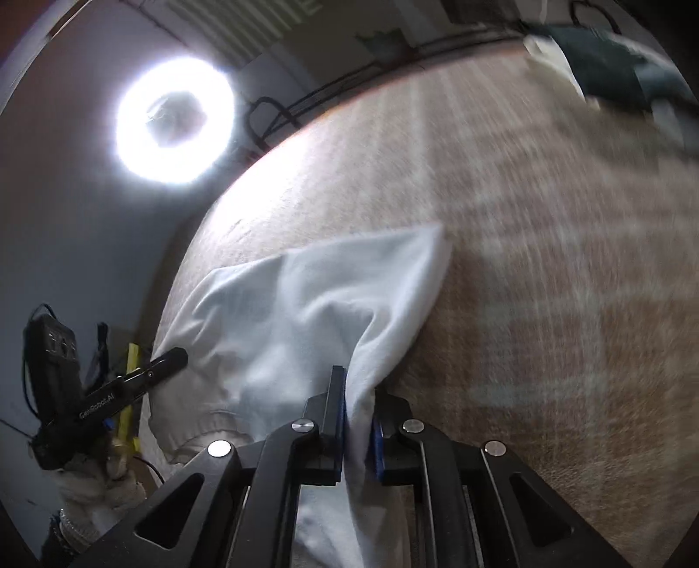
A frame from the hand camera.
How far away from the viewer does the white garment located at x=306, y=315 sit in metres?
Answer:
0.157 m
